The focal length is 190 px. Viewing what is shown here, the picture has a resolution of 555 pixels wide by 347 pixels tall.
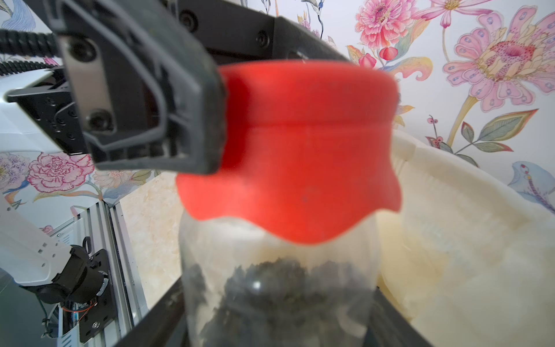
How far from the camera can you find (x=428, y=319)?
0.688ft

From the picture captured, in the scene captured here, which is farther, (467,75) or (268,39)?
(467,75)

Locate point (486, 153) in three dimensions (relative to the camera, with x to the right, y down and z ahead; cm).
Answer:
(44.6, -2.5, 40.1)

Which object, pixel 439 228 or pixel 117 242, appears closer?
pixel 439 228

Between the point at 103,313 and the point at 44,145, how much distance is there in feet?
1.547

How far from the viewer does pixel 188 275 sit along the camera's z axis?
65mm

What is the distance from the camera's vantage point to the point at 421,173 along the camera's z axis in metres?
0.218

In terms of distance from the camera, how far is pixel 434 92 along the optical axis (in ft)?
1.357

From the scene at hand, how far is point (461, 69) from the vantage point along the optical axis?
0.365 m

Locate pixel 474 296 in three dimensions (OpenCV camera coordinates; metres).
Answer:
(0.183, 0.109, 0.175)

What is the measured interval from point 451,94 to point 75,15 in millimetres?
551

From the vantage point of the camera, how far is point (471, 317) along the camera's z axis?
17.0 cm

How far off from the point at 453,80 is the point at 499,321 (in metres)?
0.400

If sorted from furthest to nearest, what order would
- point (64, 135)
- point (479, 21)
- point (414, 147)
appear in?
point (479, 21), point (414, 147), point (64, 135)

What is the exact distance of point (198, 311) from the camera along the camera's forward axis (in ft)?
0.198

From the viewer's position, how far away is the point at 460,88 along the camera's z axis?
0.380m

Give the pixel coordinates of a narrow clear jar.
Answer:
(210, 255)

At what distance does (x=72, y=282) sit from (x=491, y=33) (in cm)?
87.6
